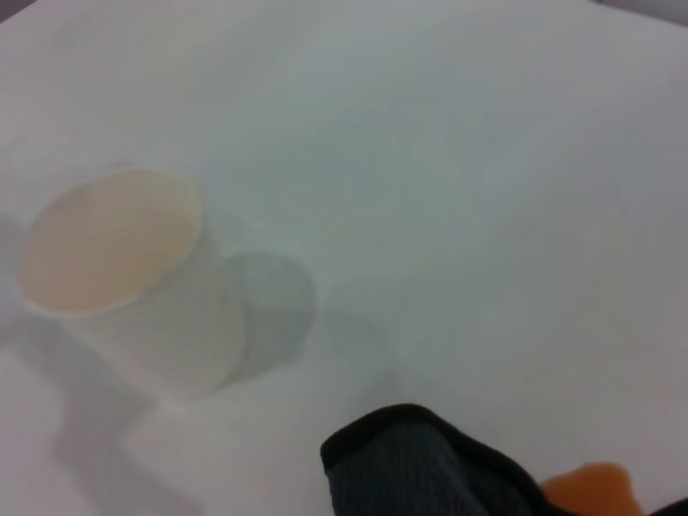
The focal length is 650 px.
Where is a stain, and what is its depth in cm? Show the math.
Position in the image: (593, 490)
Endpoints: (542, 489), (631, 489)
Size in the image = 631 − 542 = 89 px
Actual size ≈ 3.1 cm
Distance = focal length × actual size ÷ size in the image = 650 × 3.1 ÷ 89 = 22.6 cm
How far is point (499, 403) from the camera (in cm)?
26.4
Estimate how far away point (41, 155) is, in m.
0.448
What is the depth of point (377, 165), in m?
0.366
